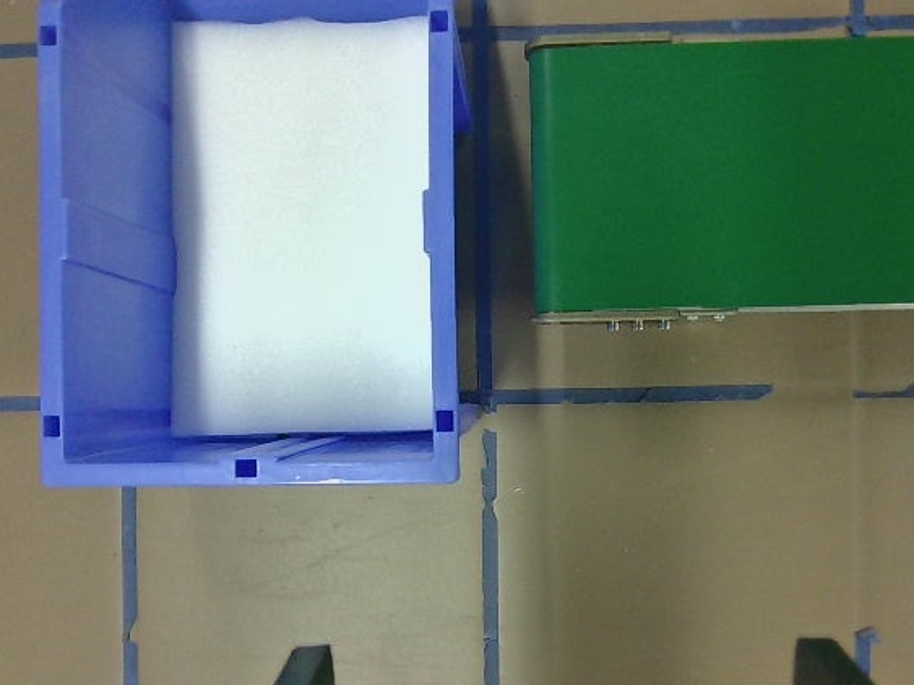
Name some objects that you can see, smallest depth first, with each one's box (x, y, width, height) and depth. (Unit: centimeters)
blue plastic bin: [39, 0, 430, 485]; 40.4 cm
white foam sheet: [172, 18, 261, 419]; 46.6 cm

